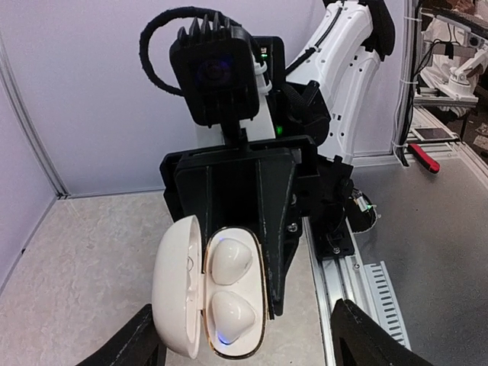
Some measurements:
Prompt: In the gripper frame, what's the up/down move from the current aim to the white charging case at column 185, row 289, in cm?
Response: Around 2.7 centimeters up, I think.

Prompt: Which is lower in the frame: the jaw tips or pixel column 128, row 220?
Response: The jaw tips are lower in the frame.

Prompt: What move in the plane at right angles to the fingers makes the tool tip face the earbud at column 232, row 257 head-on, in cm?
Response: You'd go 0.5 centimeters left and 2.3 centimeters up.

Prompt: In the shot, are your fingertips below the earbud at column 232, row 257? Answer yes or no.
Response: Yes.

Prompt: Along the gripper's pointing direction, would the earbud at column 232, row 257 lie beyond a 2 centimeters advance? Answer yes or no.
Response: no

